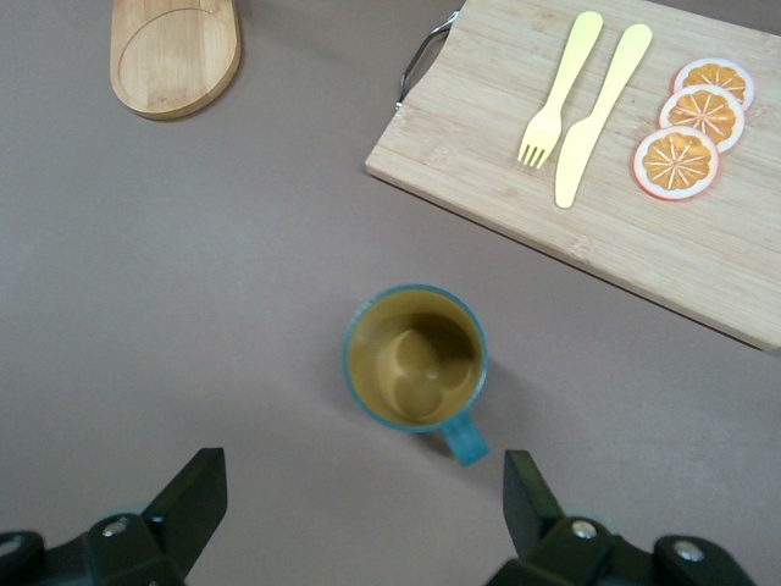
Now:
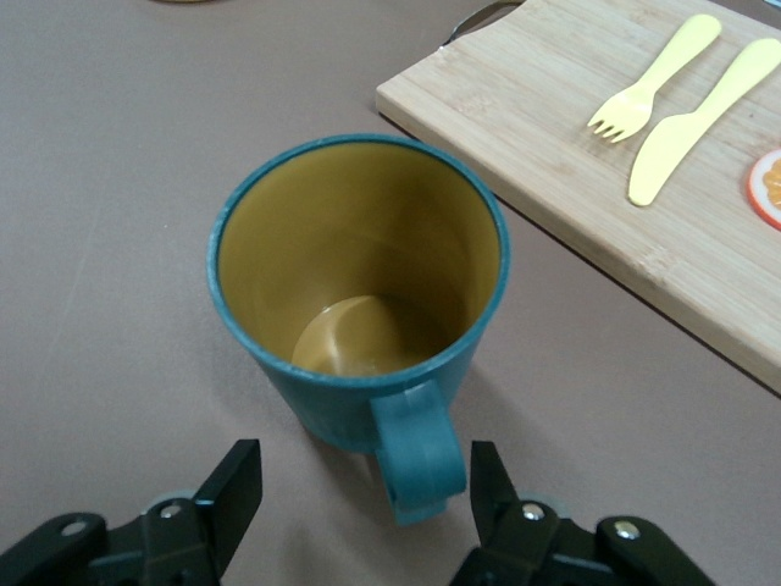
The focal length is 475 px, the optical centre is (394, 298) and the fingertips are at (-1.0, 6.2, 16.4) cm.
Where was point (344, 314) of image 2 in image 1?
[398, 345]
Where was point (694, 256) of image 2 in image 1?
[604, 236]
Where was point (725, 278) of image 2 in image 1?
[625, 246]
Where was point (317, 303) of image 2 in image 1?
[381, 347]
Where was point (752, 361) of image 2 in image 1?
[651, 295]
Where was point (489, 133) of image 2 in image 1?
[454, 178]
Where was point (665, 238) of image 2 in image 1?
[584, 227]
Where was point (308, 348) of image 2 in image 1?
[385, 375]
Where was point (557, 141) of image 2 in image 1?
[500, 169]
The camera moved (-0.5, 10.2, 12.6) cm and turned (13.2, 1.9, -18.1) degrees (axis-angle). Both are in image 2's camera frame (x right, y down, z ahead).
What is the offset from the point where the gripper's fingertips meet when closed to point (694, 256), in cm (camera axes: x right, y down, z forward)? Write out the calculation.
In image 1: (604, 236)
Lens distortion: small
With the camera's turn undone = (604, 236) rotated by (-13.2, -1.9, 18.1) degrees = (580, 410)
Parallax in y = 410 - 256 = 154 px
Pixels from centre = 410 - 298 = 112 px
Depth = (focal length * move down - pixels from centre * move ahead) / parallax = (475 * 10.2 - 112 * 12.6) / 154 = (4845 - 1411.2) / 154 = 3433.8 / 154 = 22.3 cm
Right of the camera ≈ 14.3 cm
Down from the camera ≈ -2.0 cm
From the fingertips = (right, down, depth) - fingertips = (14.3, -2.0, 22.3) - (-1.0, 6.2, 16.4) = (15.3, -8.2, 5.9) cm
Between the fingers? no
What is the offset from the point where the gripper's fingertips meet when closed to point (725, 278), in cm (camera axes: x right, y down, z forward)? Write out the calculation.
In image 1: (625, 246)
Lens distortion: small
With the camera's turn undone = (625, 246) rotated by (-13.2, -1.9, 18.1) degrees = (598, 427)
Parallax in y = 427 - 278 = 149 px
Pixels from centre = 427 - 298 = 129 px
Depth = (focal length * move down - pixels from centre * move ahead) / parallax = (475 * 10.2 - 129 * 12.6) / 149 = (4845 - 1625.4) / 149 = 3219.6 / 149 = 21.6 cm
Right of the camera ≈ 15.3 cm
Down from the camera ≈ -0.9 cm
From the fingertips = (right, down, depth) - fingertips = (15.3, -0.9, 21.6) - (-1.0, 6.2, 16.4) = (16.3, -7.1, 5.2) cm
Between the fingers? no
